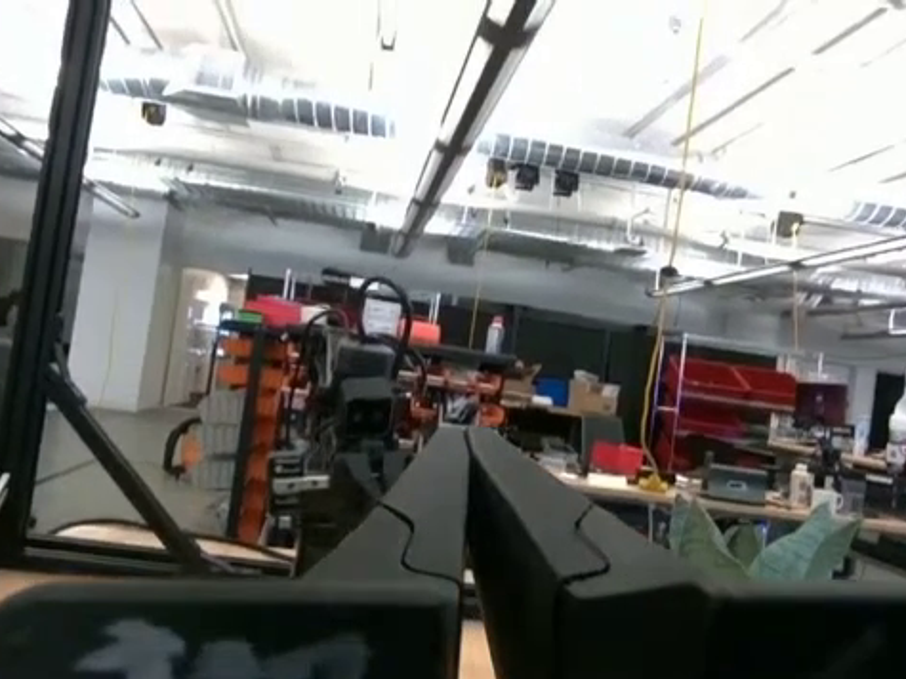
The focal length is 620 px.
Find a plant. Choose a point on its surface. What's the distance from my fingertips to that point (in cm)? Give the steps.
Where the fingertips would meet: pixel (461, 450), depth ≈ 10.9 cm
Plant: pixel (803, 555), depth ≈ 39.2 cm
Ahead = object depth - fingertip depth = 39.2 - 10.9 = 28.3 cm
Right of the fingertips ≈ 24.8 cm
Down from the fingertips ≈ 11.7 cm
Total distance = √(ahead² + right² + down²) = √(28.3² + 24.8² + 11.7²) = 39.4 cm
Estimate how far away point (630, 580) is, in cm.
5.5
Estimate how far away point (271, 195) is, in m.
4.646
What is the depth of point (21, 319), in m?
0.689
